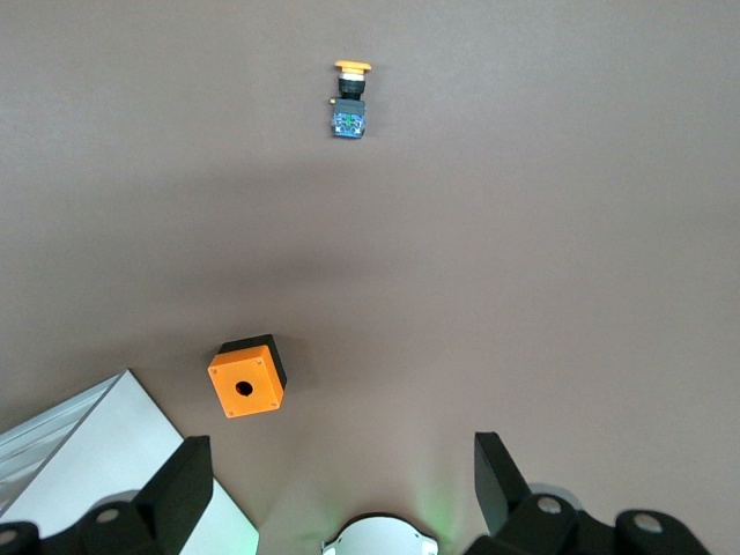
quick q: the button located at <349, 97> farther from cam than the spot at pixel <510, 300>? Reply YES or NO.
NO
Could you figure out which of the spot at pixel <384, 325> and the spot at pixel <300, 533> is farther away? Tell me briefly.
Looks like the spot at pixel <300, 533>.
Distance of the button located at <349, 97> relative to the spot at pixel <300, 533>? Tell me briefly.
Approximately 670mm.
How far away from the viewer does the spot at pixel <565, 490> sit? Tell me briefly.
702mm or so.
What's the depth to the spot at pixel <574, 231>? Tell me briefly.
Approximately 556mm.
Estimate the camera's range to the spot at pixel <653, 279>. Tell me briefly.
579mm from the camera.
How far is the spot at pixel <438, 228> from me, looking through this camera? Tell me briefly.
I'd estimate 554mm.
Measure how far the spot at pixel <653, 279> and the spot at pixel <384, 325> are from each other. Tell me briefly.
Straight line: 357mm.
